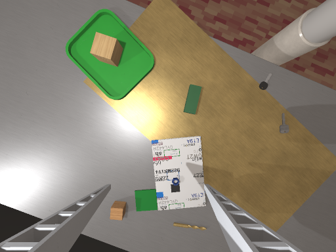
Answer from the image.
The range from the camera to the cube at x=106, y=49 is 31.1cm.
The segment joining the cube at x=106, y=49 and the tile at x=145, y=199 has a length of 37.0cm.
In the real scene, the nut at x=177, y=183 and the book at x=181, y=166 are separated by 4.2cm, point to point.
